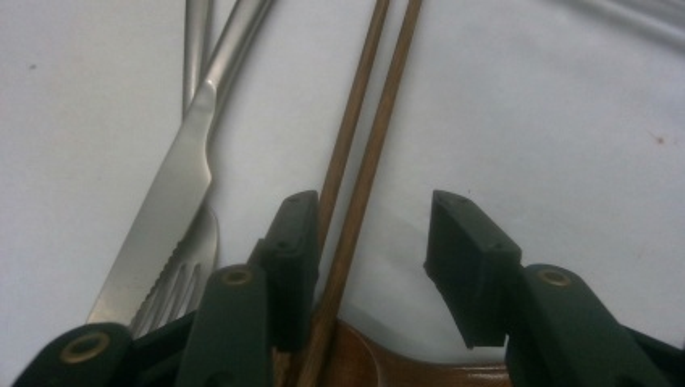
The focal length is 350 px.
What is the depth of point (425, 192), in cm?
13.3
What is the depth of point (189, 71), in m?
0.148
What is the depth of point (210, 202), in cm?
14.1
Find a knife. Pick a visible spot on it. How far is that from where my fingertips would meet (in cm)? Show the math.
Where the fingertips would meet: pixel (369, 214), depth: about 11.2 cm
Knife: pixel (181, 181), depth: about 13.5 cm
Forward = object depth - fingertip depth = 13.5 - 11.2 = 2.3 cm
Right of the fingertips: about -7.1 cm
Down from the fingertips: about -1.1 cm
Distance = sqrt(forward^2 + right^2 + down^2) = sqrt(2.3^2 + (-7.1)^2 + (-1.1)^2) = 7.5 cm
